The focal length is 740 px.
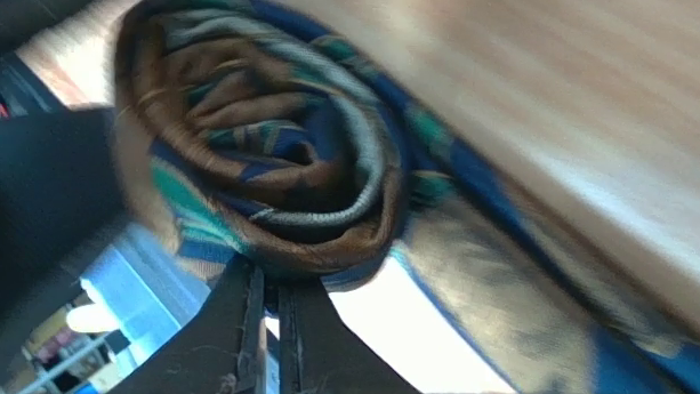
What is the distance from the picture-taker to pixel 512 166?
0.13 meters

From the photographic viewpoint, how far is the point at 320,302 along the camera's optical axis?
115 mm

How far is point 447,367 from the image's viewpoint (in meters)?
0.20

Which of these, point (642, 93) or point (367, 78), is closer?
point (642, 93)

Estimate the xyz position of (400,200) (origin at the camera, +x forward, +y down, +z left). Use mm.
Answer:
(135, 1, -9)

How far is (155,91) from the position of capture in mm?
142

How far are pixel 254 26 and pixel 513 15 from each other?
0.192 feet

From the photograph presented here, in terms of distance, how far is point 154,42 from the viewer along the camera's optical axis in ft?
0.48

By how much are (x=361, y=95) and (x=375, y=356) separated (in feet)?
0.20

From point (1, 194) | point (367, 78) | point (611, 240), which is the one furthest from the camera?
point (1, 194)

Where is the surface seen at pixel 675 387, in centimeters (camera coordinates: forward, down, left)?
(12.0, 3.0, -5.1)

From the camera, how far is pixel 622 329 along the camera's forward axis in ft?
0.41

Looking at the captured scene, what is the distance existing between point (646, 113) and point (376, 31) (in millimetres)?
54

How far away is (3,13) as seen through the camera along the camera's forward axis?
0.401 ft

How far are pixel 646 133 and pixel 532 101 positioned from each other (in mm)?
19

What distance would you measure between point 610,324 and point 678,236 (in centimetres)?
2.2

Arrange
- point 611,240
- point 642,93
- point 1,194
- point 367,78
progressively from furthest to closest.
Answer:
1. point 1,194
2. point 367,78
3. point 611,240
4. point 642,93

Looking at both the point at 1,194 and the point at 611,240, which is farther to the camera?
the point at 1,194

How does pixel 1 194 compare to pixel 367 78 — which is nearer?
pixel 367 78

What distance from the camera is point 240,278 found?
0.413 ft

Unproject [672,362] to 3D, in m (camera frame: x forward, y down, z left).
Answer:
(0.120, 0.026, -0.050)

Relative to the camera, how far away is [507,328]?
136 millimetres
